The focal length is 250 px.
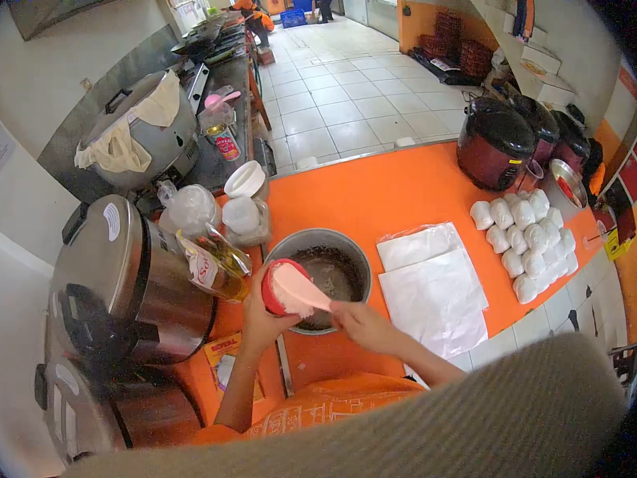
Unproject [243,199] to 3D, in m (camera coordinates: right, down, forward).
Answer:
(-0.199, -0.107, 0.629)

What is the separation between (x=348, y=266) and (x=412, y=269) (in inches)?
6.74

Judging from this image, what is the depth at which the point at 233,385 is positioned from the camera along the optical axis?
0.340 meters

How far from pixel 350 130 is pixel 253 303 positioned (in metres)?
2.043

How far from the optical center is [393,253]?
2.085ft

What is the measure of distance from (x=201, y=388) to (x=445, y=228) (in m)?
0.821

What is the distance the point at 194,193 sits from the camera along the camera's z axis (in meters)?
0.636

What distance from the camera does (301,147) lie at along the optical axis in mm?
2023

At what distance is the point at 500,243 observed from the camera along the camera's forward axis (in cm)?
56.2

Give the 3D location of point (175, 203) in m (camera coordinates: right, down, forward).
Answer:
(-0.375, -0.094, 0.562)

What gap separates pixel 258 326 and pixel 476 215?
0.661 meters

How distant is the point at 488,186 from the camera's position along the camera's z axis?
2.176ft

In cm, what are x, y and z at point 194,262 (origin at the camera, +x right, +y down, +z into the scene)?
(-23.9, 4.7, 42.9)

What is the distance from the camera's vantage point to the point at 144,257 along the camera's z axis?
1.188 feet

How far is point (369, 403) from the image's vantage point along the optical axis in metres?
0.241

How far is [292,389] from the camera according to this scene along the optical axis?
510 mm

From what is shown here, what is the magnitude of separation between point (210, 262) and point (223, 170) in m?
0.553

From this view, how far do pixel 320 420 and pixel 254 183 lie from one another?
0.608 m
